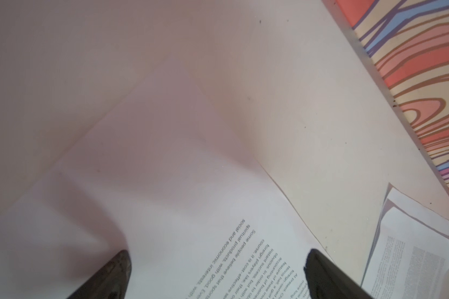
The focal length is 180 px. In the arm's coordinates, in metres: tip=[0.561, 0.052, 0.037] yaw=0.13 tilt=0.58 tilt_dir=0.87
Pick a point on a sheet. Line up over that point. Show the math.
Sheet: at (159, 187)
Spot straight below the gripper: (198, 241)
Offset right in the image ≈ -0.024 m
Offset up in the image ≈ 0.034 m
Image right, in the arm's axes = (cos(yaw), sin(yaw)) = (cos(0.13), sin(0.13)) = (0.992, 0.130)
Image up, in the arm's axes = (-sin(yaw), cos(yaw)) = (-0.130, 0.992)
Move = offset right × image right + offset up × image up = -0.024 × (0.992, 0.130) + 0.034 × (-0.130, 0.992) = (-0.028, 0.031) m
Goal = tip + move = (0.561, 0.052) + (-0.028, 0.031) = (0.533, 0.083) m
Length of the move = √((-0.028)² + 0.031²) = 0.042 m
Already lined up (within 0.02 m)? 0.042 ≥ 0.02, so no
